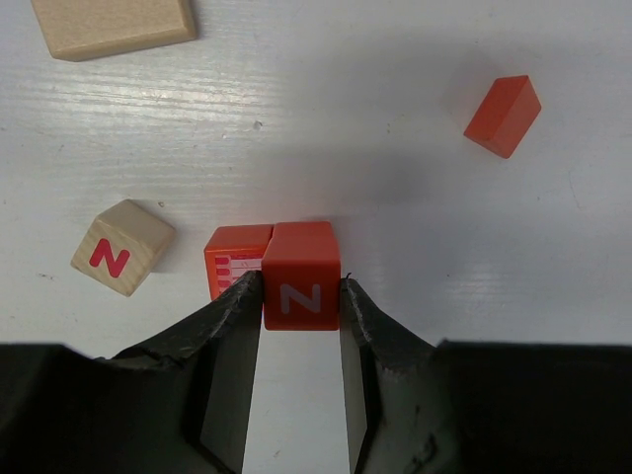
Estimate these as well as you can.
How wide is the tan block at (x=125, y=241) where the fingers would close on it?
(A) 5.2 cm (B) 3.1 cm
(B) 3.1 cm
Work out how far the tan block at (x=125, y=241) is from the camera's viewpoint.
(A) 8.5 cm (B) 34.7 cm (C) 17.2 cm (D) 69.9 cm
(C) 17.2 cm
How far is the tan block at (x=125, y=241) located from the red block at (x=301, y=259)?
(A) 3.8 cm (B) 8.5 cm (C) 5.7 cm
(B) 8.5 cm
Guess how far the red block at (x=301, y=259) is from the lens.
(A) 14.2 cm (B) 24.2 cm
(A) 14.2 cm
